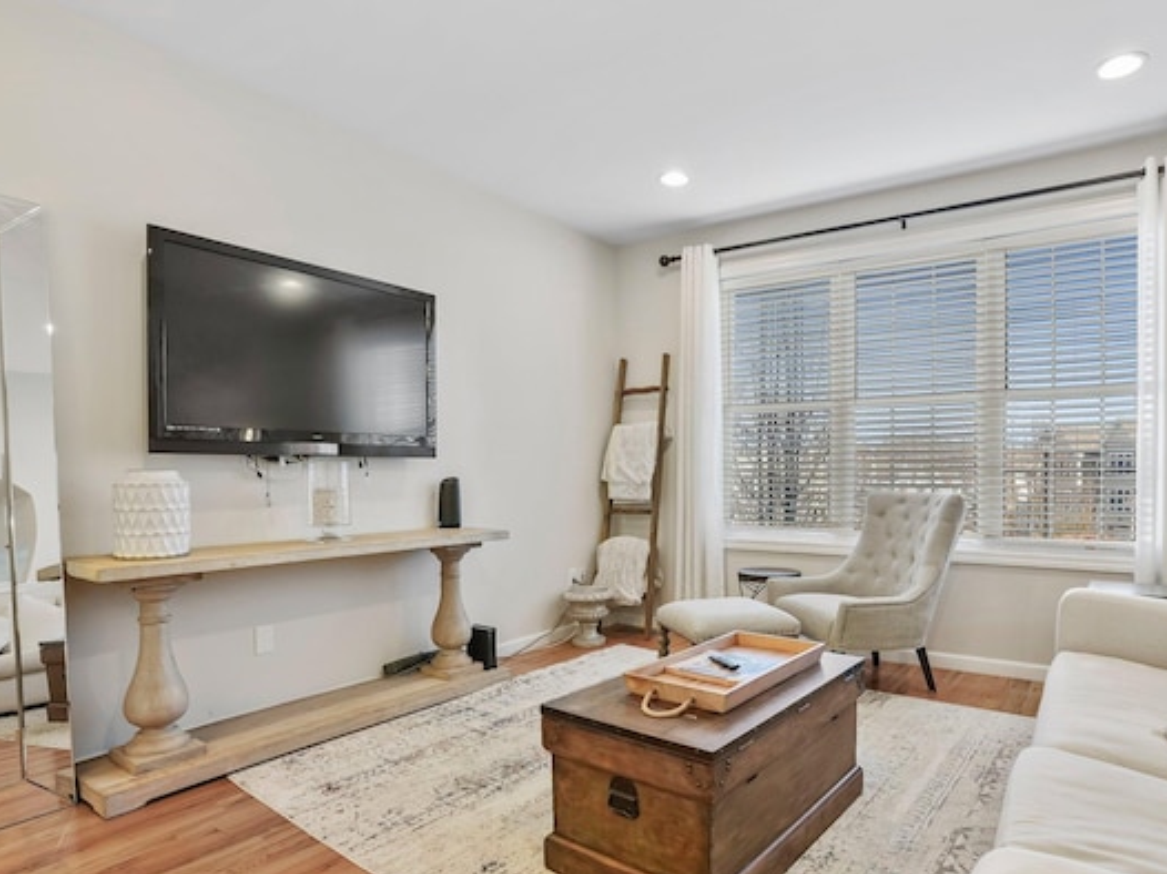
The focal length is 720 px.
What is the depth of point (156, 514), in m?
2.389
